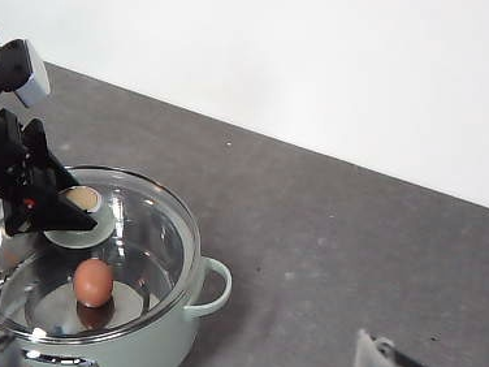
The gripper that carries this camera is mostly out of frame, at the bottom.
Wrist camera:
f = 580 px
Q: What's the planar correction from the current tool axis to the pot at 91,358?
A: left: 3.8 inches, then down: 8.4 inches
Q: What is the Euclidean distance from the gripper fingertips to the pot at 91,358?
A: 15.8 inches
